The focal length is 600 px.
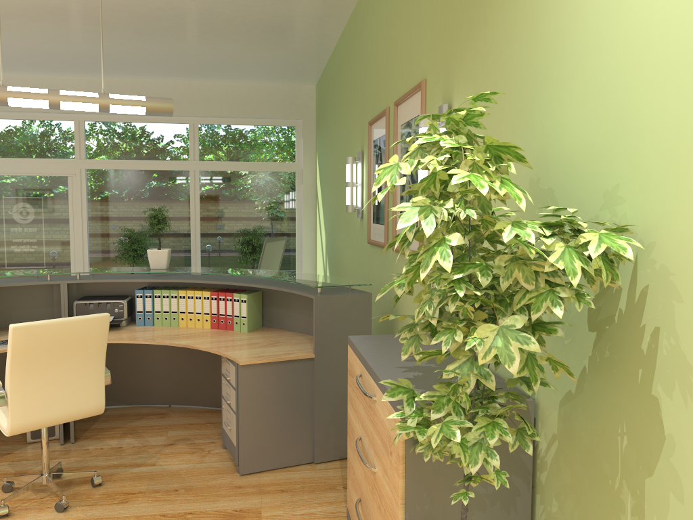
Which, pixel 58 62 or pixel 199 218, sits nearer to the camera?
pixel 58 62

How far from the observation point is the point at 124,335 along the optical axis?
429 cm

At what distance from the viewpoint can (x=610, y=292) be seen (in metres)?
1.61

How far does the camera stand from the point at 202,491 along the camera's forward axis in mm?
3432

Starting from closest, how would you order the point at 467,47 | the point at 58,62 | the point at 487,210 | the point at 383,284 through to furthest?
the point at 487,210, the point at 467,47, the point at 383,284, the point at 58,62

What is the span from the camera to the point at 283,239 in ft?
24.1

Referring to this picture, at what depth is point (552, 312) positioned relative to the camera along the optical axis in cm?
155

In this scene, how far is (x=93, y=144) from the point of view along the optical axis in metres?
8.89

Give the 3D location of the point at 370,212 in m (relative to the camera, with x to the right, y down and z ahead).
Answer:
(0.20, -0.38, 4.91)

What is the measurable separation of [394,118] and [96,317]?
2.20m

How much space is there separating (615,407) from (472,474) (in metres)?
0.43

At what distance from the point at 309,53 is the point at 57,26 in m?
2.76

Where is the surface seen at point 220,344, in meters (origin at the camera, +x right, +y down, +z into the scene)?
(-0.84, 0.57, 4.00)

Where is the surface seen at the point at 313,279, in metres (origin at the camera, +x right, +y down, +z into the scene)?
(-0.22, 0.14, 4.07)

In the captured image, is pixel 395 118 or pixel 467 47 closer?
pixel 467 47

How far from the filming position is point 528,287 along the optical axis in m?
1.46

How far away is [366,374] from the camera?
2.54m

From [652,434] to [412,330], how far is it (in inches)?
26.0

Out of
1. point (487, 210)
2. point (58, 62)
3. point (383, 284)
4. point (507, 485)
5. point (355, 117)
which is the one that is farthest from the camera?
point (58, 62)

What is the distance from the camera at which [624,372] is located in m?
1.55

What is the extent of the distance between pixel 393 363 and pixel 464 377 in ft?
3.21

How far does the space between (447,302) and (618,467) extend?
2.07 feet
